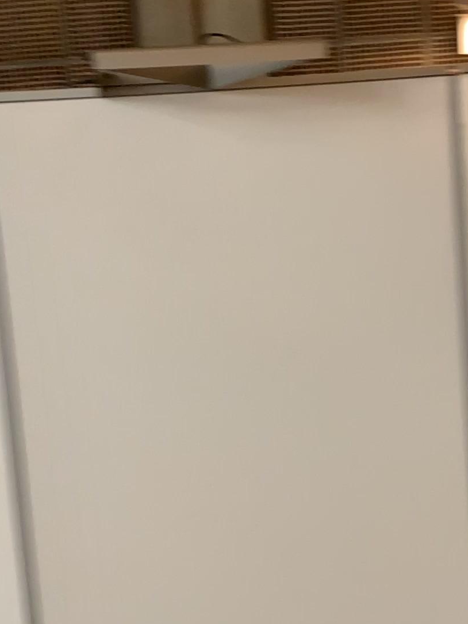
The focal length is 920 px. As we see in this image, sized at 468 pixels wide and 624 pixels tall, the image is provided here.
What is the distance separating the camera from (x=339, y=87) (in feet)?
7.78

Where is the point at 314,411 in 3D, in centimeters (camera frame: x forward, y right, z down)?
(248, 22, 27)

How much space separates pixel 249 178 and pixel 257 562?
1.04m

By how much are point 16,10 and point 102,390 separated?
3.69 ft

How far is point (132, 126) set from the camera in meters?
2.38

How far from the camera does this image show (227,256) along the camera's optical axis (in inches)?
95.4

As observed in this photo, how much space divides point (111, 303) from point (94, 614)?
0.85 m

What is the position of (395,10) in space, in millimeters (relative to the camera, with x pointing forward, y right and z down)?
(2599, 466, -870)

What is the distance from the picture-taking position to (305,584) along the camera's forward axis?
8.33 feet

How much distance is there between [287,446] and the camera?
2492 mm

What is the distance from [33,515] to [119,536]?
236 mm

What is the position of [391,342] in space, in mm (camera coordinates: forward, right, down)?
(2463, 427, 83)

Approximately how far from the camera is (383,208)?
7.93 feet

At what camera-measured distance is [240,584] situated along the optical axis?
8.32 ft

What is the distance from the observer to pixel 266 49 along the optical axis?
83.6 inches

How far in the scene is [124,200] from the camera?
7.85 feet
